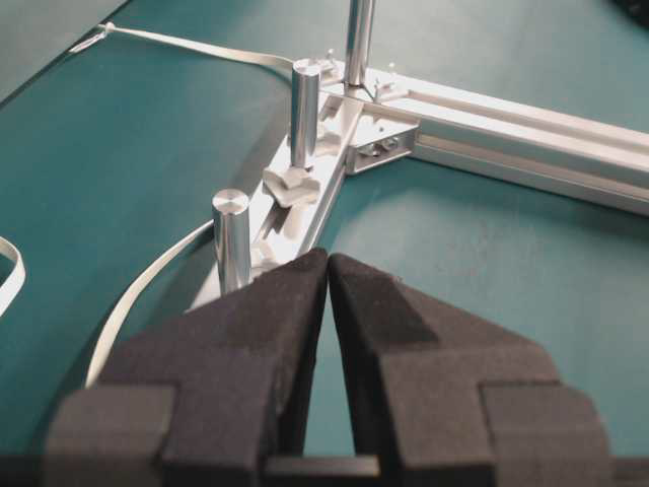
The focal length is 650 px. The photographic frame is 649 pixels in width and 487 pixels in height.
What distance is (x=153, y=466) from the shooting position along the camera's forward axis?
87mm

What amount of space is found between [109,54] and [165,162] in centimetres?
10.6

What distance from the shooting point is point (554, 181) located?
1.088 feet

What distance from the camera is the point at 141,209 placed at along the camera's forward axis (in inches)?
12.29

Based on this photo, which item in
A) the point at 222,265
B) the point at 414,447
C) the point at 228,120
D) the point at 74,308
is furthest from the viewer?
the point at 228,120

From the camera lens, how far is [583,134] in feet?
1.07

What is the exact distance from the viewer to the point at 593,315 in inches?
11.40

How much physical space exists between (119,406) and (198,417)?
11mm

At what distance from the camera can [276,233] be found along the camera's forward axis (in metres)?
0.27

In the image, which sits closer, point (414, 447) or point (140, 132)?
point (414, 447)

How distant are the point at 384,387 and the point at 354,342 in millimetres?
29

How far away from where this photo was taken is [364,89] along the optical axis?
0.34m

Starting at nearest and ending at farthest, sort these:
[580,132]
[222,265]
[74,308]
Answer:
[222,265], [74,308], [580,132]

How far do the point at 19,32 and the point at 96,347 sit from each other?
0.23m

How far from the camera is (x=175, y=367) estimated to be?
0.09 metres

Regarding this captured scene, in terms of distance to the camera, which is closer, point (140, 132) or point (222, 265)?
point (222, 265)

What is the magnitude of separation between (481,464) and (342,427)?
0.17 m

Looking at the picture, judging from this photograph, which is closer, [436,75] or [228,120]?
[228,120]

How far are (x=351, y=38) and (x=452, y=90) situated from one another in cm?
6.4

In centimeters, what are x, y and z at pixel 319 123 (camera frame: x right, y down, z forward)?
(0.3, -5.7, 31.7)

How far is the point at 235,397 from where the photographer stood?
0.296 feet

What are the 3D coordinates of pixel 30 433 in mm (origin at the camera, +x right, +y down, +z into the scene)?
(-104, 71, 235)

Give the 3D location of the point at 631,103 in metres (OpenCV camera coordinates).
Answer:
(0.198, -0.084, 0.399)
